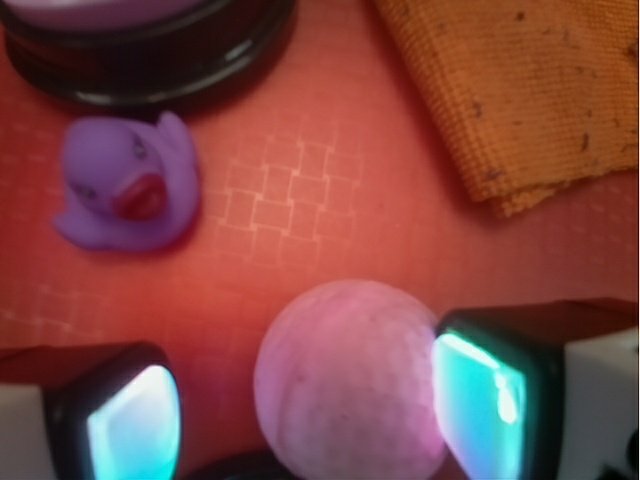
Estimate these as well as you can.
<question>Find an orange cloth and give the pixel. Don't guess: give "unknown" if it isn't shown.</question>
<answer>520,90</answer>
